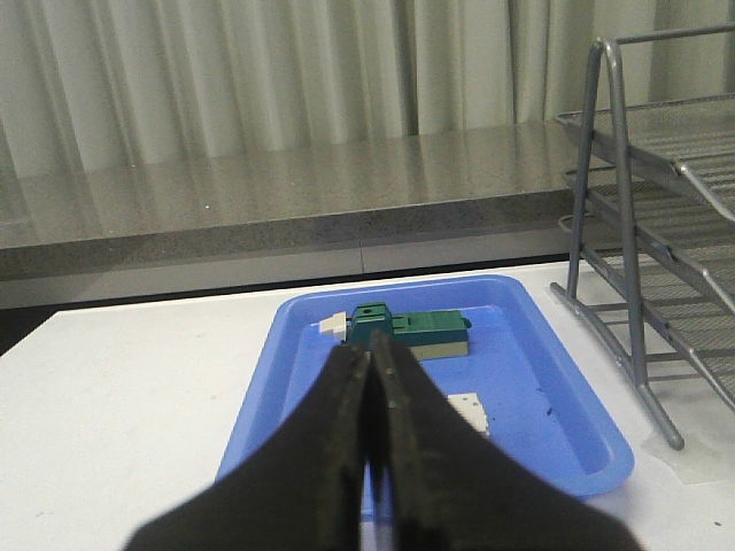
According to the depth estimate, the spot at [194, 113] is 131.1cm from the camera.
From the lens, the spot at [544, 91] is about 124.0cm away.
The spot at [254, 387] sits 47.6cm from the camera.
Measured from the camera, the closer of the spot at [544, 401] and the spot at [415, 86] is the spot at [544, 401].
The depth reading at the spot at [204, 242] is 73.4cm.
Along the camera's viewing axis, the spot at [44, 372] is 60.8cm out.
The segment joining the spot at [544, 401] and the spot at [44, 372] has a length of 51.2cm.
